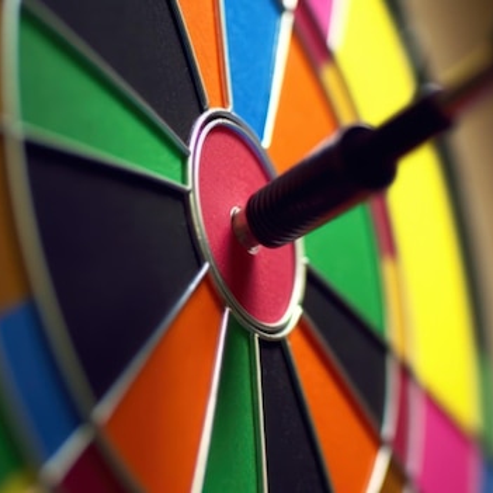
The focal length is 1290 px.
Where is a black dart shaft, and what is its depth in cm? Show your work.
Position in the image: (336, 174)
Endpoints: (238, 236), (443, 99)
Apparent size = √((443 − 238)² + (236 − 99)²) = 247 px
Real size ≈ 3.5 cm
Depth = focal length × real size ÷ apparent size = 1290 × 3.5 ÷ 247 = 18.3 cm
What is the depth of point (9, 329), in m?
0.161
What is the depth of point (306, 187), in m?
0.187
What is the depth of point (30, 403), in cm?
16.2
